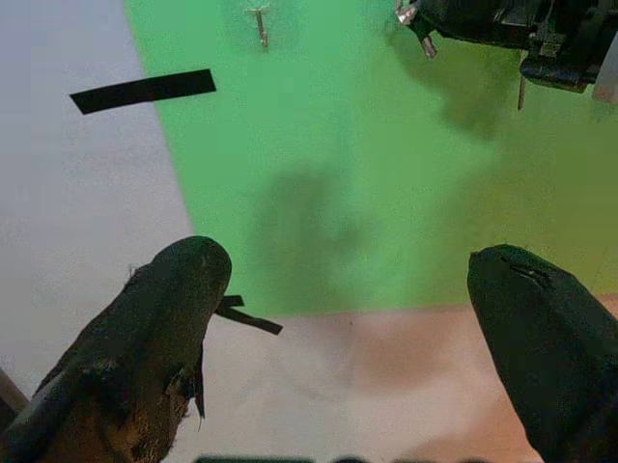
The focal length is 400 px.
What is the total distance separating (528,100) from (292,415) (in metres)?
0.466

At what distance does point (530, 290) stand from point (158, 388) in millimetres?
71

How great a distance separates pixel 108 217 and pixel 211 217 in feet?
0.315

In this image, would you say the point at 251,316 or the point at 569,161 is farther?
the point at 251,316

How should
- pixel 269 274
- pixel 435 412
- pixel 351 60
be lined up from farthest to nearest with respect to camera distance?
1. pixel 435 412
2. pixel 269 274
3. pixel 351 60

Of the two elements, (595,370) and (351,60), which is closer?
(595,370)

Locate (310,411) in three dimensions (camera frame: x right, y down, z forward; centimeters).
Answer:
(-0.3, 24.4, 53.4)

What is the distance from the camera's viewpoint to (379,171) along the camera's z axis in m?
0.334

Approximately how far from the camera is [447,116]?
0.306 m

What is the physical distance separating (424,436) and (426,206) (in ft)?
1.270

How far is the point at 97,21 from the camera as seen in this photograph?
0.270 metres

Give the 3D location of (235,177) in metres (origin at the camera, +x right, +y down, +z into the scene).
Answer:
(-0.066, -0.047, 0.338)

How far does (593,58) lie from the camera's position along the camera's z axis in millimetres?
170

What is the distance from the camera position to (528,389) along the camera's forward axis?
2.90 inches

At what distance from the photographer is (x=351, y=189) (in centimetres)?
34.4

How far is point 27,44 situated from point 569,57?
0.337 metres

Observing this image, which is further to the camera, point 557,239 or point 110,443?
point 557,239

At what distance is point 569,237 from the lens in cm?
37.3

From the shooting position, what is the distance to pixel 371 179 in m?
0.339

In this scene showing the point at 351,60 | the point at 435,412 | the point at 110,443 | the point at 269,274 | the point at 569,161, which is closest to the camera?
the point at 110,443

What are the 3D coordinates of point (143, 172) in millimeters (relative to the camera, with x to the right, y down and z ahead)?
(-144, -51, 336)

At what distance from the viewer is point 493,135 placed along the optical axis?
1.032ft

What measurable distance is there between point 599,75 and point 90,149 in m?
0.343
